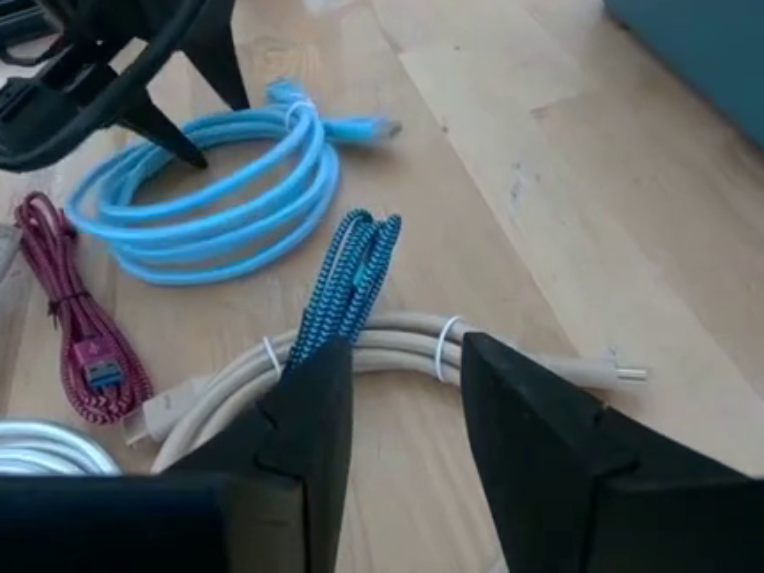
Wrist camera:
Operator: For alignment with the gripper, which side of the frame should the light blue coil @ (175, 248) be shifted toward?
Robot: right
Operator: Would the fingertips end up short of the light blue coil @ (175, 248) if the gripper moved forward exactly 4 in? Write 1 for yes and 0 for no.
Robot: 1
